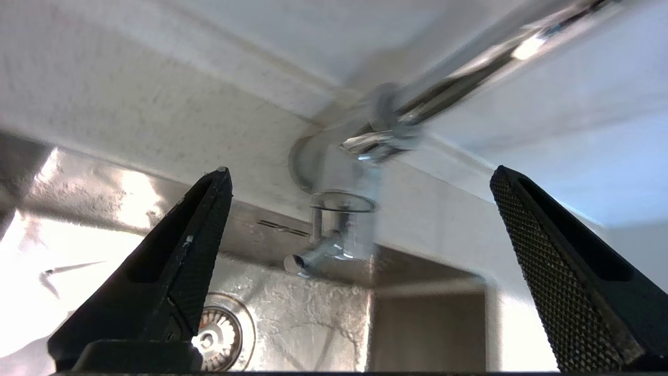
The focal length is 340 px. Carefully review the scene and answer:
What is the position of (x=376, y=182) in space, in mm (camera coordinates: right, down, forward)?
(28, -7, 233)

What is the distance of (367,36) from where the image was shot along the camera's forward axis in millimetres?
239

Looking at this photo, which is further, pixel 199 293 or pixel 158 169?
pixel 158 169

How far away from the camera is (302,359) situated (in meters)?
0.495

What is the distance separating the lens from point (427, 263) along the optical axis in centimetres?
38.2

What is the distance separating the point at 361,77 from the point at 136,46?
6.77 inches

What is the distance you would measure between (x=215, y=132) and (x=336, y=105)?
0.103m

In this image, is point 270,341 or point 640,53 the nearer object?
point 640,53

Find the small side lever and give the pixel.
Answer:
(305, 258)

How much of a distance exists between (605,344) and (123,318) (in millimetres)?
95

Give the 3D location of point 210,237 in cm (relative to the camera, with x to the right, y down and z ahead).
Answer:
(-3.6, 1.3, 9.6)

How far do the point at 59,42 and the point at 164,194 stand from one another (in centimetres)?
12.2

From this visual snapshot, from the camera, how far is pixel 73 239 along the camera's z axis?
1.245 feet

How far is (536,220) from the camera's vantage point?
0.091 m

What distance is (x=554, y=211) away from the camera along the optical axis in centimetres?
9.3

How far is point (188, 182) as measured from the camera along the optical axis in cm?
25.1

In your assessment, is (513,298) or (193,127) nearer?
(193,127)

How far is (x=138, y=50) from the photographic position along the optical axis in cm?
25.0
